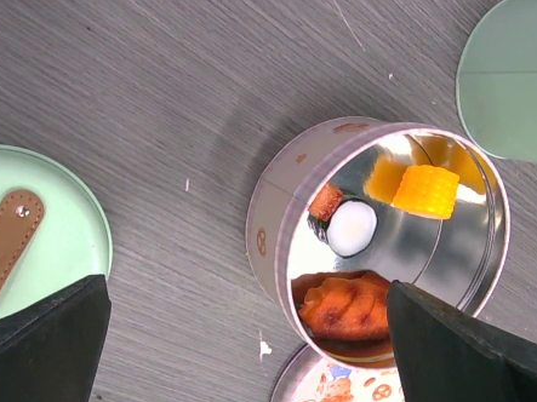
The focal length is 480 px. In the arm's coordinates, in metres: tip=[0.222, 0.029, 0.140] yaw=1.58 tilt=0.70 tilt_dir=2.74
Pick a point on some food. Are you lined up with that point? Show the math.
Food: at (346, 309)
Where the gripper would land if it went straight down: (175, 207)
Error right in the image ~ 0.094 m
Error up in the image ~ -0.060 m
Image right, in the arm's axes = (cos(yaw), sin(yaw)) = (cos(1.58), sin(1.58)) = (-0.009, 1.000)
Image up, in the arm's axes = (-sin(yaw), cos(yaw)) = (-1.000, -0.009)
Move = error right * image right + error up * image up = 0.094 * (-0.009, 1.000) + (-0.060) * (-1.000, -0.009) = (0.059, 0.095) m
Goal = tip + move = (0.222, 0.029) + (0.059, 0.095) = (0.281, 0.124) m
Length of the move = sqrt(0.059**2 + 0.095**2) = 0.112 m
Lined up (within 0.02 m)? 0.112 >= 0.02, so no
